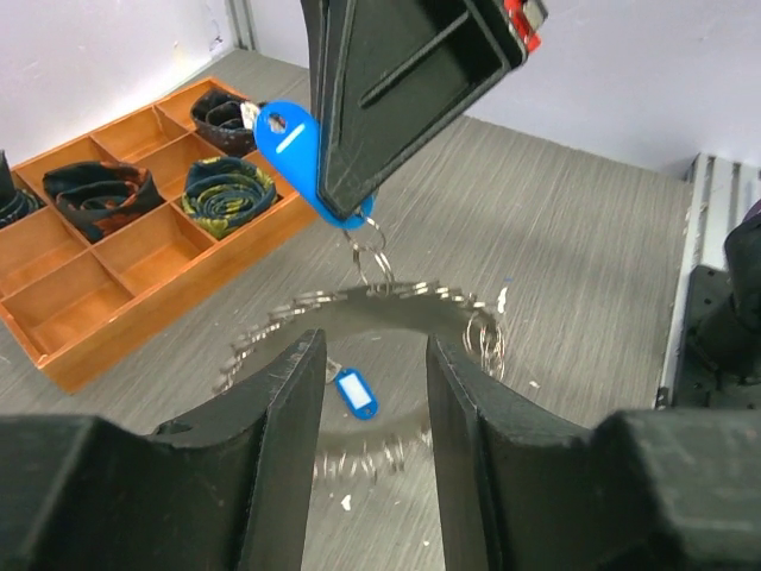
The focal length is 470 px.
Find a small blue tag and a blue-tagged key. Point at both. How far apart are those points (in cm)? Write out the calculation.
Small blue tag: at (354, 393), depth ≈ 38.9 cm
Blue-tagged key: at (291, 145), depth ≈ 14.7 cm
Offset in the image plane ≈ 13.3 cm
Depth offset = 38.9 − 14.7 = 24.2 cm
Total distance = √(offset in the image plane² + depth offset²) = √(13.3² + 24.2²) = 27.6 cm
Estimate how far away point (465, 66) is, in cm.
16.7
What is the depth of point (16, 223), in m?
0.444
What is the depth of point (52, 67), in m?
0.554
